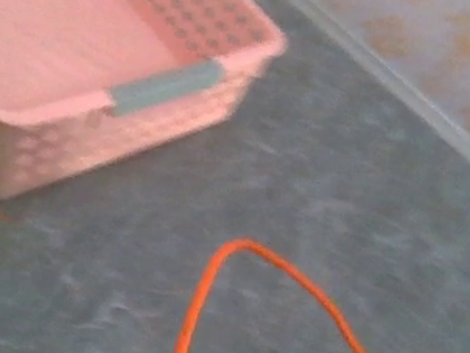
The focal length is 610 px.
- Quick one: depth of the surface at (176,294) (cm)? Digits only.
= 36.2
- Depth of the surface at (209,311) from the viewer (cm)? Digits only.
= 36.4
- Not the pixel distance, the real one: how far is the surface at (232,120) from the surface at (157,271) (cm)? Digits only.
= 15.4
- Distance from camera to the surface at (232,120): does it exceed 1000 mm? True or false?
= false
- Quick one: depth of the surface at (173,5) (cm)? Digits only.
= 47.8
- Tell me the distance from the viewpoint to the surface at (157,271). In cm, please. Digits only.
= 36.8
